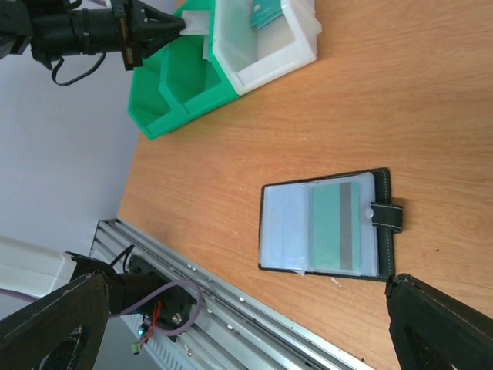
[request] Tell me whether the jaws would still fall short of the card holder at (x=386, y=215) once pushed 400 mm along their axis. Return a boolean.
[reply] False
[request] How far does the hand need to go straight ahead to be even with the teal credit card at (x=267, y=11), in millimeters? A rough figure will do. Digits only.
[reply] 422
[request] do i go right to grab the card holder at (x=386, y=215)? Return a boolean.
[reply] True
[request] how far till the fingertips are even with the black cover at (x=380, y=173)
(Unit: millimeters) A rough figure will do. Digits only.
[reply] 191
[request] Does reaching the teal credit card at (x=267, y=11) mean moving the hand left or right?
[reply] right
[request] If the gripper were to line up with the black cover at (x=380, y=173), would it shift left or right?
[reply] right
